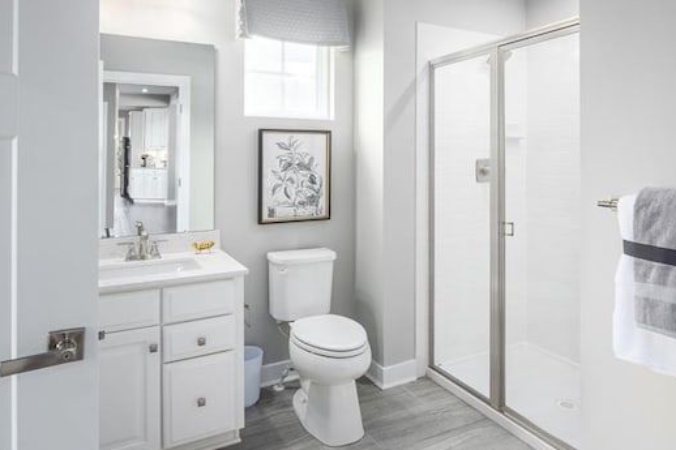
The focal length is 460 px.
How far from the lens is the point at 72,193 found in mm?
918

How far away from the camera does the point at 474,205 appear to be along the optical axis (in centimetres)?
268

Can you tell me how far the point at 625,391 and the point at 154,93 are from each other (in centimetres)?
245

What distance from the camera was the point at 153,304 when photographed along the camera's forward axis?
1952mm

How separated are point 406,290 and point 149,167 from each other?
1655mm

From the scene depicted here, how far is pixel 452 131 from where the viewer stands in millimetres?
2750

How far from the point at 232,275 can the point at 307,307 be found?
68cm

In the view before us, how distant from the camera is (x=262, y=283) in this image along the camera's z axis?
2786mm

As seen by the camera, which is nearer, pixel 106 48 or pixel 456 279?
pixel 106 48

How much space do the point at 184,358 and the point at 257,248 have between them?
2.87 ft

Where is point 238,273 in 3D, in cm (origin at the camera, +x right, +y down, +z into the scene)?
(-46, 22, 211)

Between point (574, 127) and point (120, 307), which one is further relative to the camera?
point (574, 127)

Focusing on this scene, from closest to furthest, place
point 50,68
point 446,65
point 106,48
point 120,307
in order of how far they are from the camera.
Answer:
point 50,68, point 120,307, point 106,48, point 446,65

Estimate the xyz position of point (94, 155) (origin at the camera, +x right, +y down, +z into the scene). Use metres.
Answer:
(-0.51, -0.14, 0.94)

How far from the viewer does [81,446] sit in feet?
3.14

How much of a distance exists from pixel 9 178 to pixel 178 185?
64.8 inches

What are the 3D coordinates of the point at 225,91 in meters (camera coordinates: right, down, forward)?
(-0.65, -0.77, 2.59)

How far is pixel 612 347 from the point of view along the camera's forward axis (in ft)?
5.10

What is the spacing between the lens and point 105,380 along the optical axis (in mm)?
1878

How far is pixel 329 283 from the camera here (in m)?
2.74

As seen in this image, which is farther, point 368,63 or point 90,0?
point 368,63

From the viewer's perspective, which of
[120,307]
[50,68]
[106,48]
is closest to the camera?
[50,68]

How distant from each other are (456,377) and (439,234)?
2.81 ft
